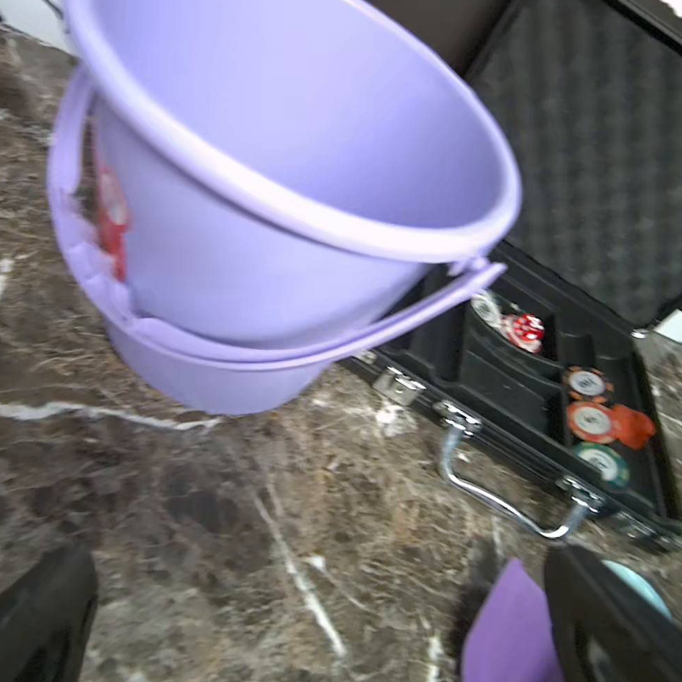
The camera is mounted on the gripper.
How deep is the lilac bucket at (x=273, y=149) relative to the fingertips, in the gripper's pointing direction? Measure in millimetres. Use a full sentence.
In the gripper's forward direction, the gap from the tips to the lilac bucket at (x=273, y=149) measures 270 millimetres.
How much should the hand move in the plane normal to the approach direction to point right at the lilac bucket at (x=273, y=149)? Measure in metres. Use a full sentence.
In the gripper's own frame, pointing the fingers straight at the lilac bucket at (x=273, y=149) calls for a shift of 0.029 metres left and 0.030 metres up.
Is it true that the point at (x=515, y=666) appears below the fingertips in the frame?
Yes.
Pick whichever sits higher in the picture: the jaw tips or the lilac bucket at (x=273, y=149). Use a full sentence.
In the picture, the lilac bucket at (x=273, y=149) appears higher than the jaw tips.
